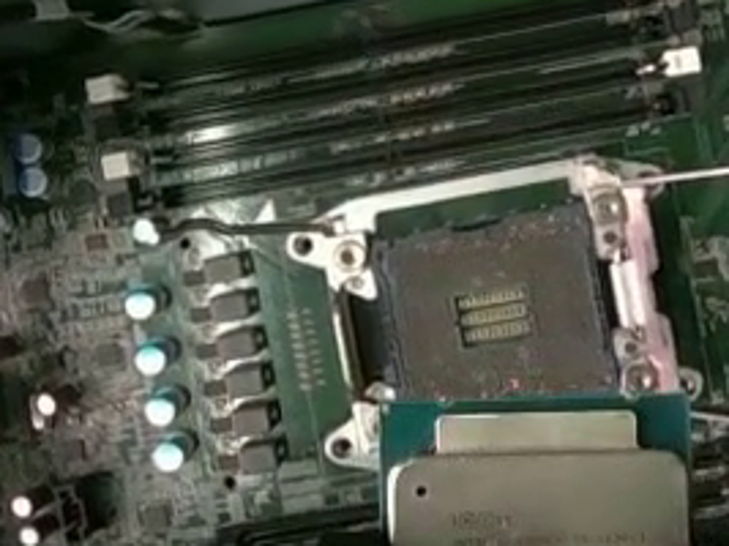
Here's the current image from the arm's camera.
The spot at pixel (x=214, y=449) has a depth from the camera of 12.1 inches.
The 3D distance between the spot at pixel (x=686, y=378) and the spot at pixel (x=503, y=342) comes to 2.0 inches.
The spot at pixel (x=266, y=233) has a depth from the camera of 11.8 inches.
